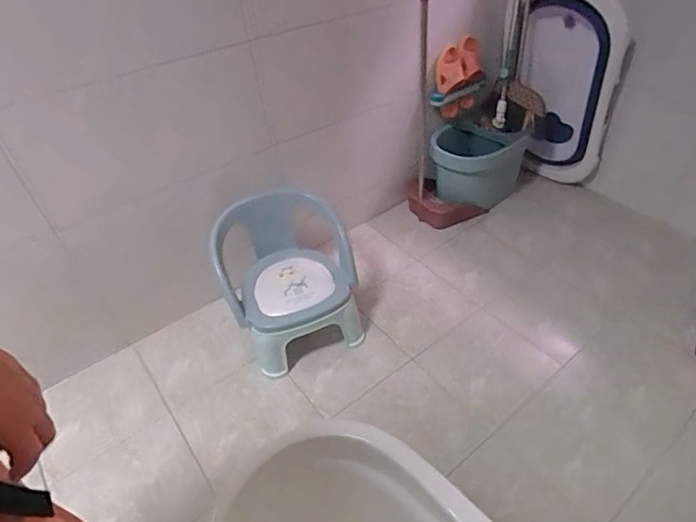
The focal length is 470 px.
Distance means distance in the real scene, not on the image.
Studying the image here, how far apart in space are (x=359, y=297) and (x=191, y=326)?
1.734 feet

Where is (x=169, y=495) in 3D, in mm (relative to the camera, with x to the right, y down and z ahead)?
(-411, 545, 1126)

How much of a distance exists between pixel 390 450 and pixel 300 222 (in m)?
0.808

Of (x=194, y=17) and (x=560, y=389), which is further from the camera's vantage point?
(x=560, y=389)

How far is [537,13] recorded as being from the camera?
1.451m

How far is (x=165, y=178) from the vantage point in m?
1.364

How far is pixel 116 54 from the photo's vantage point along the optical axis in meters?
1.093

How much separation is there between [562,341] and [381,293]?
1.899 ft

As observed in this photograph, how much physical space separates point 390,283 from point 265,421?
0.596m

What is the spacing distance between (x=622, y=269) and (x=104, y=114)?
162.6 cm

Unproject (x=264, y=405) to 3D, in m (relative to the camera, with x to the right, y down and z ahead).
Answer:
(-0.221, 0.387, 1.277)

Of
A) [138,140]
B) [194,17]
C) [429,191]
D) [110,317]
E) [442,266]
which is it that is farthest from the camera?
[429,191]

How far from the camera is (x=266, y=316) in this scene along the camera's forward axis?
129.2cm

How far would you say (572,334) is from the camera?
4.571 feet

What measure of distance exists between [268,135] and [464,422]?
1.002m

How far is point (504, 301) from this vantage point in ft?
4.881

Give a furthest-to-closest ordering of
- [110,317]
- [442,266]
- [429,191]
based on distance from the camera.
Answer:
[429,191]
[442,266]
[110,317]

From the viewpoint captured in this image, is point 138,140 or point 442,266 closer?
point 138,140

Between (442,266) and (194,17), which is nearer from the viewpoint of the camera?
(194,17)

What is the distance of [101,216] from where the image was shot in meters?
1.330

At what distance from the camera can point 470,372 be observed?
4.314 ft

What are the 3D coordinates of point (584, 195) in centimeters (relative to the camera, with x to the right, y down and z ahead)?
(95.2, -26.3, 181.3)

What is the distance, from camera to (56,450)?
1220 mm
